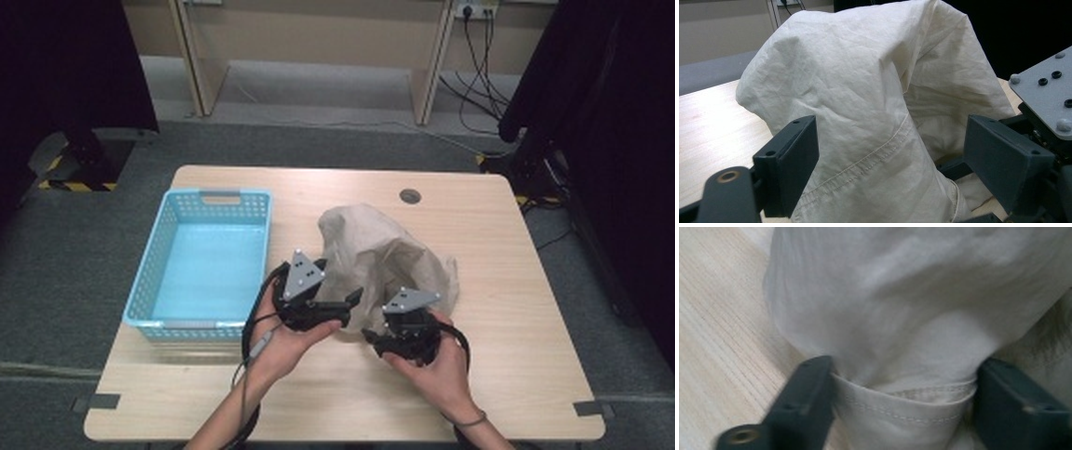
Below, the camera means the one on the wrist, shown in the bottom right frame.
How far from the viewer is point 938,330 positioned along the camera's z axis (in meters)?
0.078

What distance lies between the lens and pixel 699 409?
0.121m

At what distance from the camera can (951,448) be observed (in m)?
0.095

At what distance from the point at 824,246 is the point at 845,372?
34 millimetres

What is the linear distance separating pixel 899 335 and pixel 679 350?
108mm

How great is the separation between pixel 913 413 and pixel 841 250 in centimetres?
4.3

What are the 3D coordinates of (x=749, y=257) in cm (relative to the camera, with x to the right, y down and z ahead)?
(-6.5, -4.2, 16.3)

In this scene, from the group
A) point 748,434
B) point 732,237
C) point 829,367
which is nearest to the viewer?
point 748,434

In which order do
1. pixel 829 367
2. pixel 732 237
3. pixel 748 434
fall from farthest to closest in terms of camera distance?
pixel 732 237, pixel 829 367, pixel 748 434

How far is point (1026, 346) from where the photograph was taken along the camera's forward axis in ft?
0.405

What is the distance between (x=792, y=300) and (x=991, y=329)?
2.19 inches

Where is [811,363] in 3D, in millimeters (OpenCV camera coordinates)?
(-18, 7, 88)

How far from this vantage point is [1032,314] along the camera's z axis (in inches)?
3.32

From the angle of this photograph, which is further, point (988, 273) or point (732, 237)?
point (732, 237)

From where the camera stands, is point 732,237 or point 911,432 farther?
point 732,237

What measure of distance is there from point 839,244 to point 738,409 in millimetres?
83

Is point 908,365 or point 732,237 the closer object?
point 908,365

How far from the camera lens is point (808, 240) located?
0.260 ft

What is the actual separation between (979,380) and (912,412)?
24 millimetres

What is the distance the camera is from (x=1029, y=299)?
80mm

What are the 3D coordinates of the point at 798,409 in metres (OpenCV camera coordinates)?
(-0.017, 0.015, 0.066)

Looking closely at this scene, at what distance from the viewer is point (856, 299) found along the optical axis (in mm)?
74

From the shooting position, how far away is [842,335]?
0.082 meters
